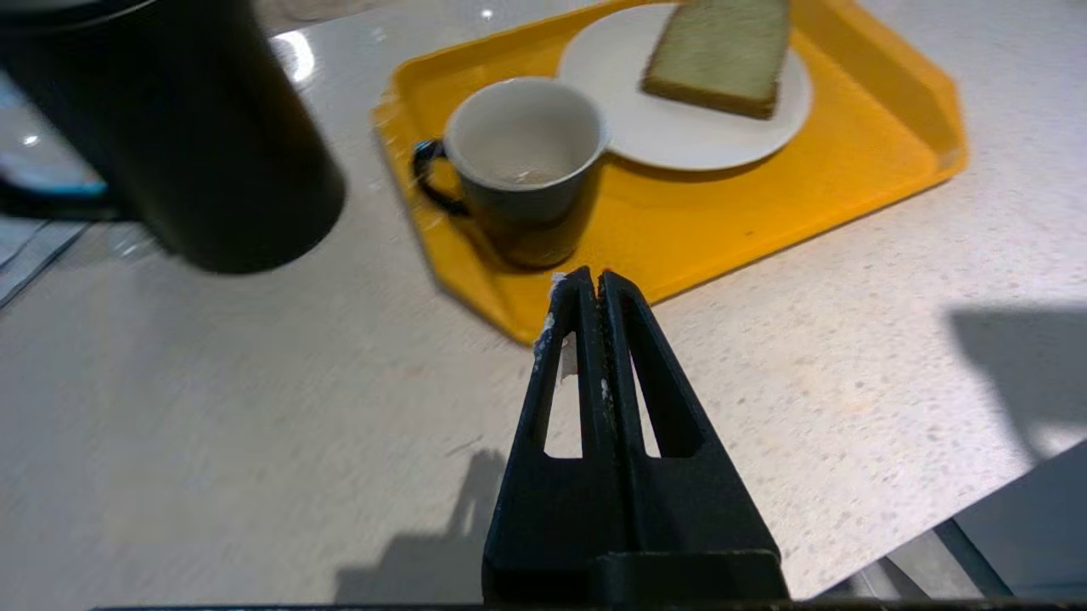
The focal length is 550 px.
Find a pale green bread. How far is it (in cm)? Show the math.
Position in the image: (723, 52)
Edges: (662, 34), (784, 62)
Size in pixels = sqrt((784 - 662)^2 + (62 - 34)^2) = 125 px
True size ≈ 10.9 cm
Depth = focal length * true size / size in pixels = 550 * 10.9 / 125 = 48.0 cm
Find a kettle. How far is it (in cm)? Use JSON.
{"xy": [170, 136], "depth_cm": 30.0}
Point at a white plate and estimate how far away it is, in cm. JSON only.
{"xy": [679, 144], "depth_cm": 43.9}
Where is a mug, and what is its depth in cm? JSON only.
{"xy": [522, 161], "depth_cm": 38.5}
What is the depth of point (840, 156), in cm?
44.3
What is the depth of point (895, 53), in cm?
47.1
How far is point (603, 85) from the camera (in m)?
0.479
